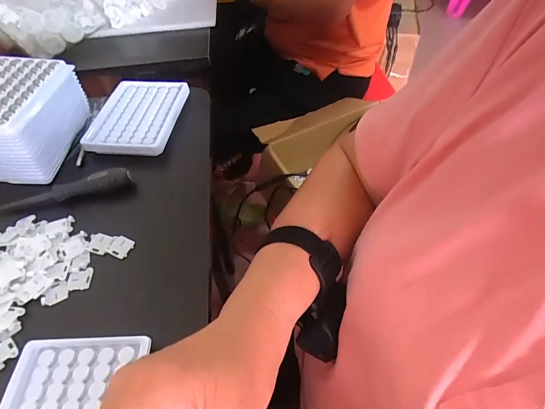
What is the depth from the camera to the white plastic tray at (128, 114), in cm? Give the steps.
Edges: (81, 145), (187, 84)
Actual size parallel to the image plane ≈ 15.7 cm
Apparent size = sqrt((187 - 81)^2 + (145 - 84)^2) = 122 px
Focal length ≈ 340 px
Depth = focal length * actual size / apparent size = 340 * 15.7 / 122 = 43.8 cm
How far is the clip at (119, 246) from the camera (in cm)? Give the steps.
Edges: (113, 237), (134, 247)
Actual size parallel to the image plane ≈ 2.2 cm
Apparent size = sqrt((134 - 113)^2 + (247 - 237)^2) = 23 px
Depth = focal length * actual size / apparent size = 340 * 2.2 / 23 = 32.5 cm
